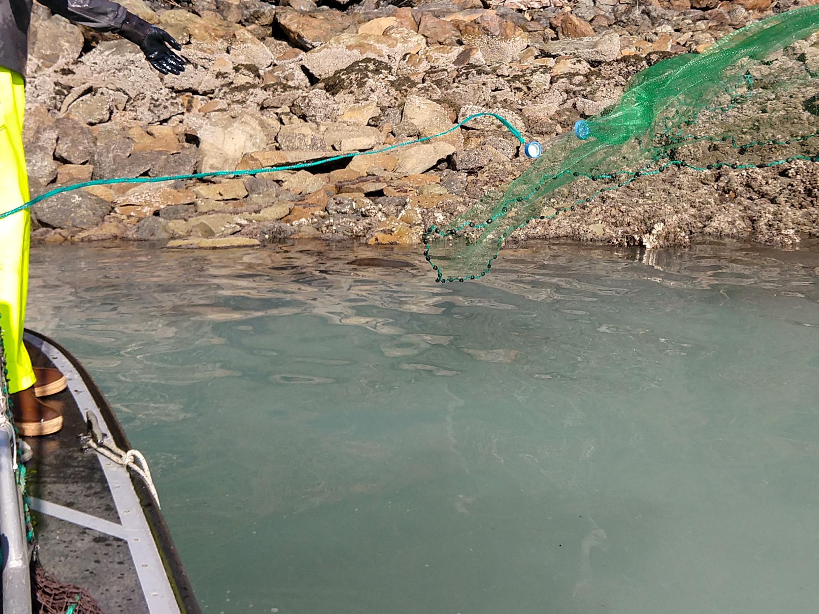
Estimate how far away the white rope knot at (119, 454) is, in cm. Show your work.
Endpoints: (80, 437), (159, 501)
Real size ≈ 31.7 cm
Size in pixels = √((159 - 80)² + (501 - 437)²) = 102 px
Focal length ≈ 1040 px
Distance = focal length × real size / size in pixels = 1040 × 31.7 / 102 = 323.2 cm
